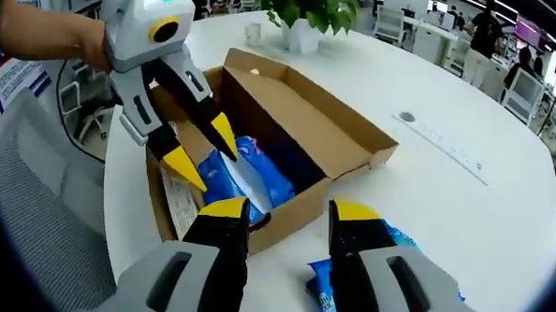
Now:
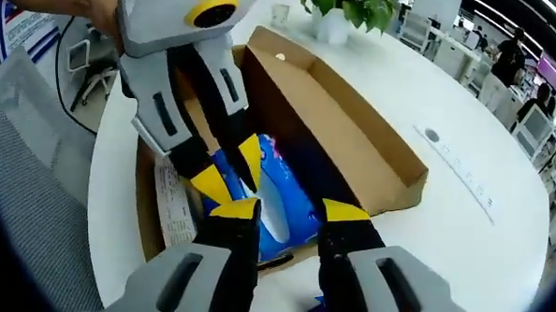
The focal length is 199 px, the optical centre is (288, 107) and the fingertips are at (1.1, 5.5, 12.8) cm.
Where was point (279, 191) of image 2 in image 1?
[260, 173]
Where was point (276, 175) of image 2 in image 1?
[258, 163]
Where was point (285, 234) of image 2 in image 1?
[268, 206]
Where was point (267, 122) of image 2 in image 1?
[250, 129]
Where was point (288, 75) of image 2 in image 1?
[262, 86]
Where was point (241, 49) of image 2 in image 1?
[218, 71]
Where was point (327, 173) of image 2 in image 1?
[300, 158]
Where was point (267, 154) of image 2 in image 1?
[250, 150]
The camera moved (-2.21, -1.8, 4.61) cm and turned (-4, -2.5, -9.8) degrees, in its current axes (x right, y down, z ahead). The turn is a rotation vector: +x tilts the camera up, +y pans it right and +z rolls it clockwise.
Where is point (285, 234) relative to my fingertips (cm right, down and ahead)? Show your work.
In image 1: (268, 206)
Lens distortion: too large to triangulate
Estimated depth: about 13.4 cm
Right of the camera: about -0.2 cm
Down from the camera: about 10.1 cm
Offset = (right, down, depth) - fingertips = (-0.2, 10.1, 13.4) - (1.1, 5.5, 12.8) = (-1.3, 4.6, 0.6) cm
Would closing now pinch that exact spot? no
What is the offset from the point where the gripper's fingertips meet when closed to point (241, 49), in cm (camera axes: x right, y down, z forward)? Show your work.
In image 1: (218, 71)
Lens distortion: small
With the camera's turn undone = (218, 71) rotated by (4, 2.5, 9.8) degrees = (235, 46)
Disparity in x = 235 - 241 = -6 px, too small to triangulate
Estimated depth: about 30.5 cm
Right of the camera: about -7.6 cm
Down from the camera: about -9.3 cm
Offset = (right, down, depth) - fingertips = (-7.6, -9.3, 30.5) - (1.1, 5.5, 12.8) = (-8.7, -14.8, 17.7) cm
Would closing now pinch that exact spot? no
